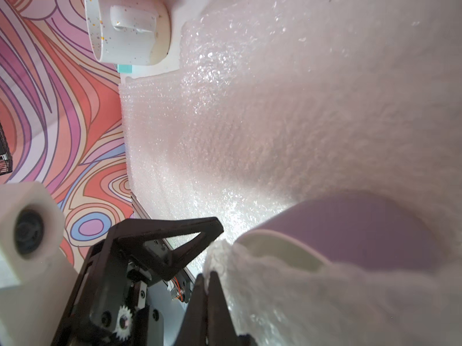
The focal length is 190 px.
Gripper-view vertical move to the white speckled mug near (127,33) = up
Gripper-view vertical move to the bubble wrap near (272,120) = up
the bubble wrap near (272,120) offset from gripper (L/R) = right by 52 mm
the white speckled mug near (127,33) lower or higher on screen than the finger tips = higher
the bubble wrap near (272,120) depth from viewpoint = 172 mm
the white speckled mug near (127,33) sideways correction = left by 102 mm
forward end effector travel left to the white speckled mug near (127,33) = 213 mm
